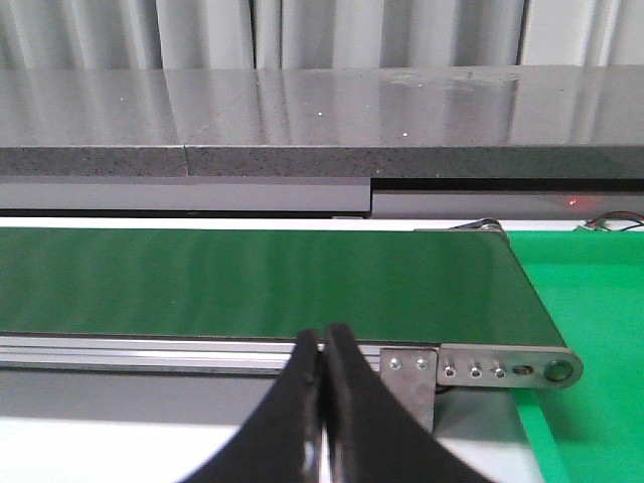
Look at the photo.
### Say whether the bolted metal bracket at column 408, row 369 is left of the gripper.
no

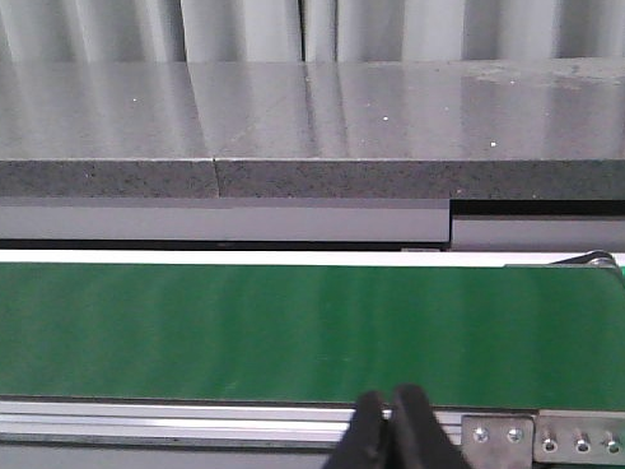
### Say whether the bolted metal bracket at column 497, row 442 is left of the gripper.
no

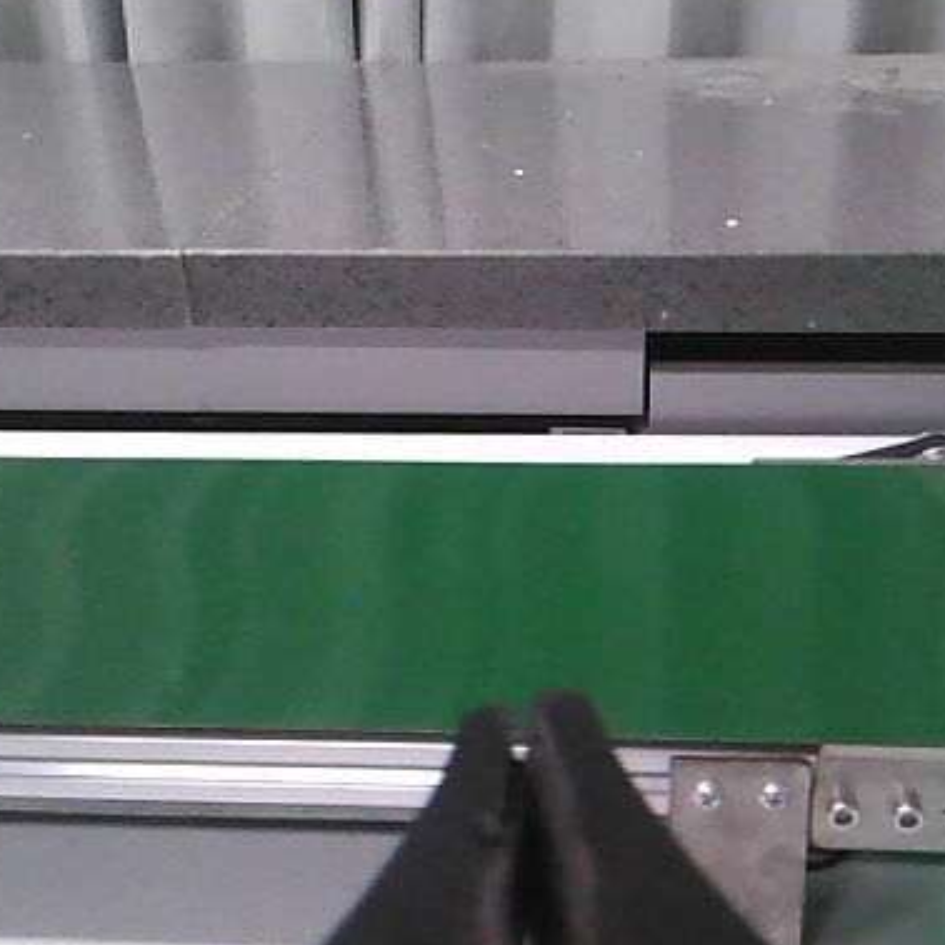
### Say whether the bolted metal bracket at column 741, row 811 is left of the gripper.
no

